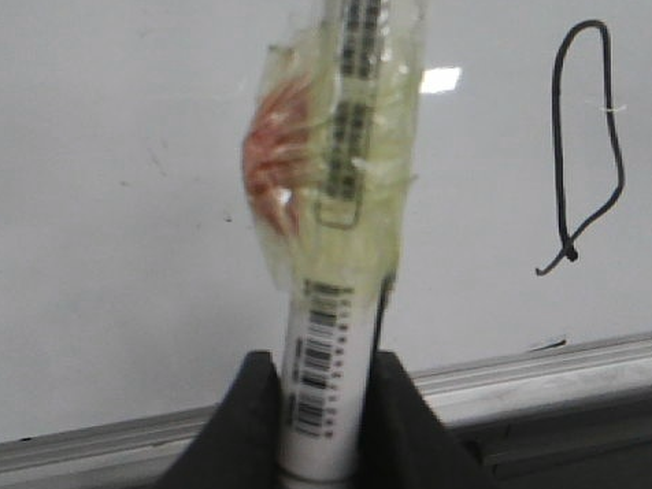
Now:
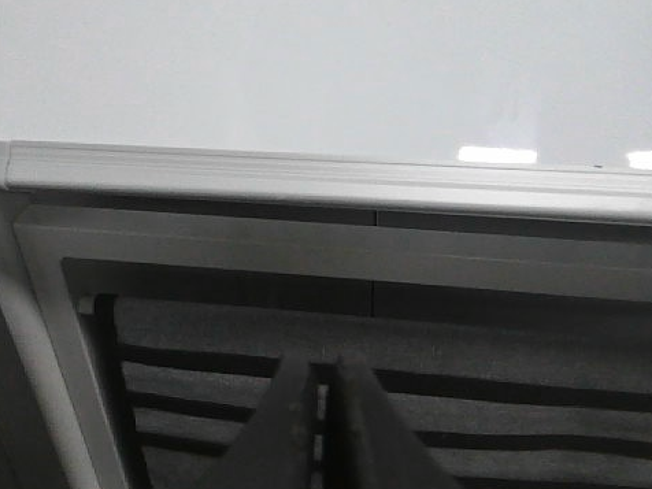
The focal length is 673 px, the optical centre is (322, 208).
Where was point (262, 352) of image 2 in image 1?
out of view
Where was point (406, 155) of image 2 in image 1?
out of view
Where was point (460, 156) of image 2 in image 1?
out of view
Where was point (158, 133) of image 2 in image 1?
out of view
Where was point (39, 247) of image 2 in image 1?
out of view
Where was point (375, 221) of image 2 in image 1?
out of view
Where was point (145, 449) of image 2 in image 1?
out of view
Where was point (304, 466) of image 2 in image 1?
on the gripper
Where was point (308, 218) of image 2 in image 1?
out of view
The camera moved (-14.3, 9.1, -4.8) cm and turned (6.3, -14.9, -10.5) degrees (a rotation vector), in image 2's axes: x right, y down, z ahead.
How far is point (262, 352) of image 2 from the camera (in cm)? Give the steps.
Same point in image 1: out of view, so can't triangulate
Depth: about 38.2 cm
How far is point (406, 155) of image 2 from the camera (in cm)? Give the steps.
Same point in image 1: out of view, so can't triangulate
Depth: about 26.6 cm
